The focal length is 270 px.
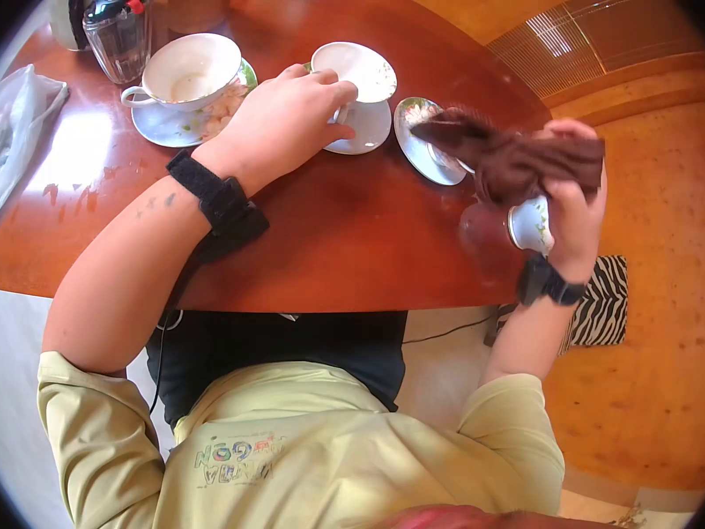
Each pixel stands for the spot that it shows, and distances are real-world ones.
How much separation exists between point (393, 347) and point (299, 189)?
0.412m

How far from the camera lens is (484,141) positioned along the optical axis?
0.677 feet

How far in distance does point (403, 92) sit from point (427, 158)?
0.149m

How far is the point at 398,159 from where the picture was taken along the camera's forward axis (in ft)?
1.197

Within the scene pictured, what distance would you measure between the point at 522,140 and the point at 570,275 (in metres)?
0.161

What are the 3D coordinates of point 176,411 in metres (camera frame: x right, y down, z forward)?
(-0.276, 0.227, 0.310)

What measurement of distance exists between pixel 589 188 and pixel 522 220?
0.952 ft

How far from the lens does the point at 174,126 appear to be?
0.218 meters

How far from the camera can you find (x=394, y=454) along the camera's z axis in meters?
0.210

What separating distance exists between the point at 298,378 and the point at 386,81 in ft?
1.348

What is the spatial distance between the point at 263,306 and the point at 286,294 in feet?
0.090

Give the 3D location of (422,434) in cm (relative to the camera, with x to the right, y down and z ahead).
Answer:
(8.0, 19.7, 26.2)

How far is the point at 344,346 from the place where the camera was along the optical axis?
0.487 m

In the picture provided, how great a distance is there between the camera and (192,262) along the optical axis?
0.244 meters

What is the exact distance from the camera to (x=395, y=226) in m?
0.336

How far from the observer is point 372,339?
53.5 centimetres

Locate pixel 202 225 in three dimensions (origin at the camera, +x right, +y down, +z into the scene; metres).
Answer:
(-0.110, -0.029, 0.176)

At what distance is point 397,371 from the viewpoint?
0.555 meters
